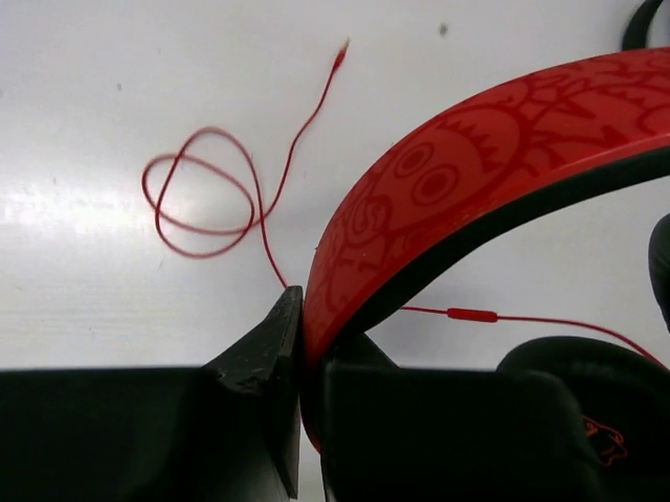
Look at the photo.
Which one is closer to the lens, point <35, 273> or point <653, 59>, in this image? point <653, 59>
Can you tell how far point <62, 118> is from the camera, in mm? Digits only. 356
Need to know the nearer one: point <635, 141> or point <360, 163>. point <635, 141>
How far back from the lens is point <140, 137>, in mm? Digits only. 376
